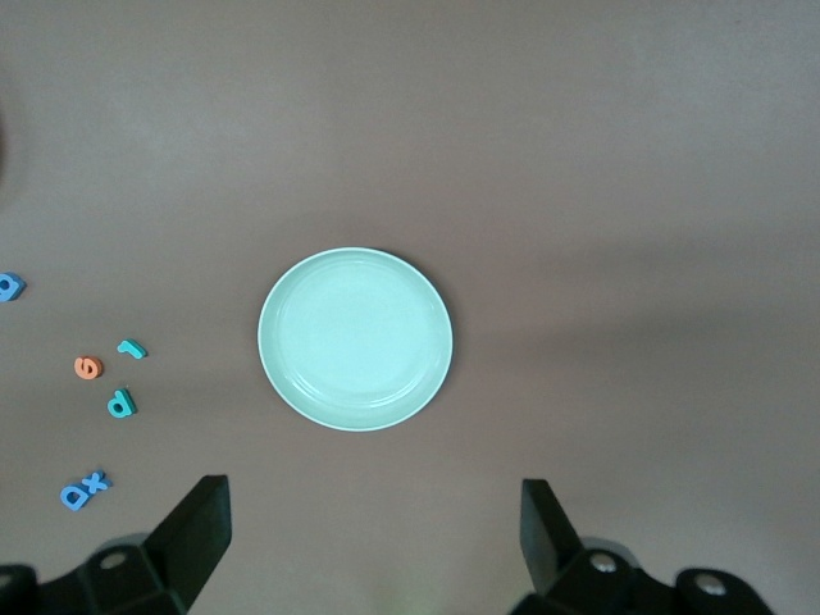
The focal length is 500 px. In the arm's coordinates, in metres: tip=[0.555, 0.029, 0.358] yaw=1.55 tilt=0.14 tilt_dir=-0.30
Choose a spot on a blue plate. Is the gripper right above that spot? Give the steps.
Blue plate: pixel (354, 326)
Spot straight below the gripper: (411, 284)
Gap right in the image ≈ -0.062 m
Gap up in the image ≈ -0.046 m
Image right, in the arm's axes = (cos(yaw), sin(yaw)) = (cos(1.55), sin(1.55)) = (0.021, 1.000)
Image up, in the arm's axes = (-sin(yaw), cos(yaw)) = (-1.000, 0.021)
Move = gap right × image right + gap up × image up = -0.062 × (0.021, 1.000) + (-0.046) × (-1.000, 0.021) = (0.045, -0.063) m
Goal = tip + move = (0.555, 0.029) + (0.045, -0.063) = (0.600, -0.034) m
Length of the move = √(0.045² + (-0.063)²) = 0.077 m
Lined up (within 0.02 m)? 0.077 ≥ 0.02, so no
